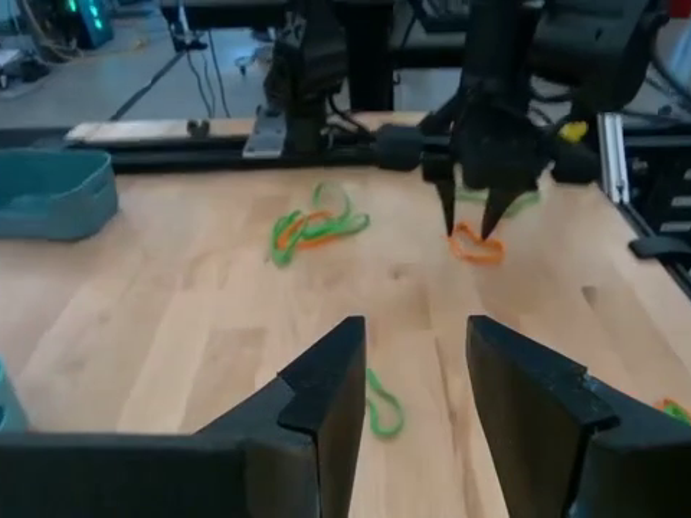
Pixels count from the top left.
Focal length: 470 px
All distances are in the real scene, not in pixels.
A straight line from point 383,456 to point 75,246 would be 0.40 m long.
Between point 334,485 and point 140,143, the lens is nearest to point 334,485.
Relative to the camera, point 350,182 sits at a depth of 0.58 m.
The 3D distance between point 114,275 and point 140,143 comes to 0.28 m.
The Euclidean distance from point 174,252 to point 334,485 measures 0.46 m.
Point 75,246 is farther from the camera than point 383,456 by 0.21 m.
